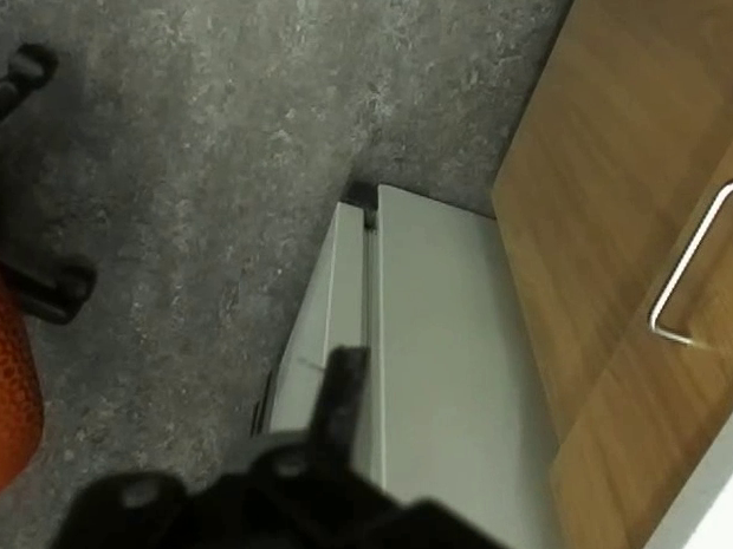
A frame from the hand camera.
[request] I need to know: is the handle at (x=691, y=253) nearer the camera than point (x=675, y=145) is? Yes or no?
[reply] Yes.
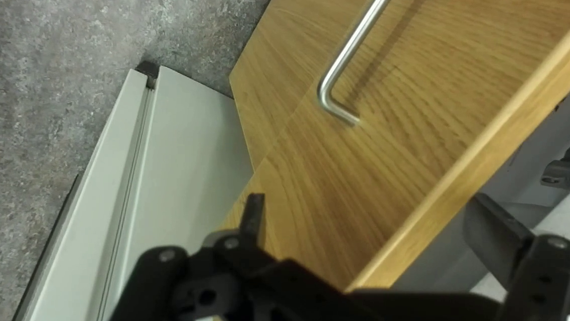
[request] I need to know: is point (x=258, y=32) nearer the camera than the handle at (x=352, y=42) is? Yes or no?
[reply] No.
